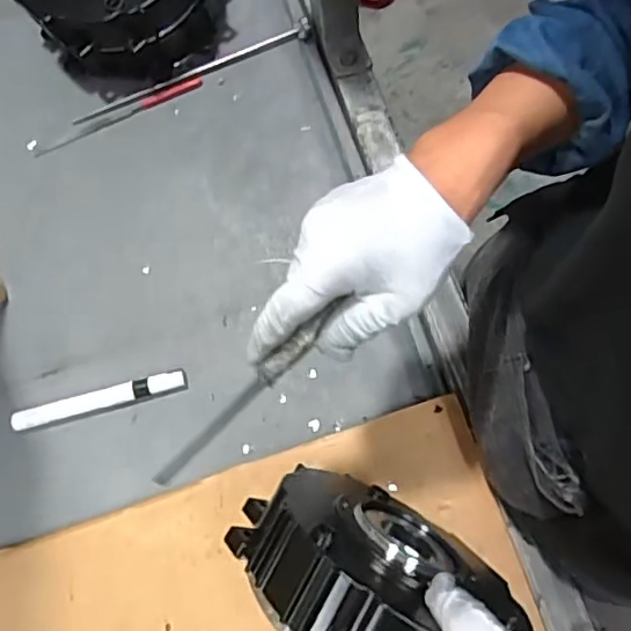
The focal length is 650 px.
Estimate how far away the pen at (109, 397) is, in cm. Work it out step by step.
Opposite edges: (10, 426), (186, 378)
True span across the line of sight ≈ 15.3 cm
Span in pixels = √((186 - 10)² + (426 - 378)²) = 182 px
Distance from the camera = focal length × true span / span in pixels = 650 × 15.3 / 182 = 54.6 cm
